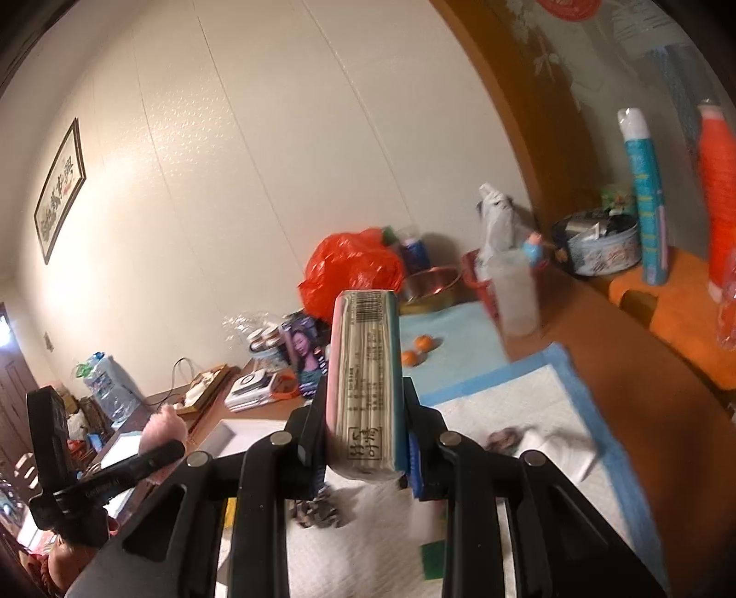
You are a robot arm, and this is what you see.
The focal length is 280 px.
Find the distance between the tissue pack seen at x=365, y=376 and the camera. Don't guess: give "NOT_FOUND" if it isn't shown.
=> Roughly 10.3 cm
Could you work out the distance between pixel x=197, y=301 and pixel x=343, y=517?
=> Roughly 104.1 cm
Estimate the camera's range to pixel x=443, y=334.
=> Roughly 58.3 cm
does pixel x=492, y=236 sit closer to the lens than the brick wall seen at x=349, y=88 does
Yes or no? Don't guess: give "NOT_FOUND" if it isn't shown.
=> NOT_FOUND
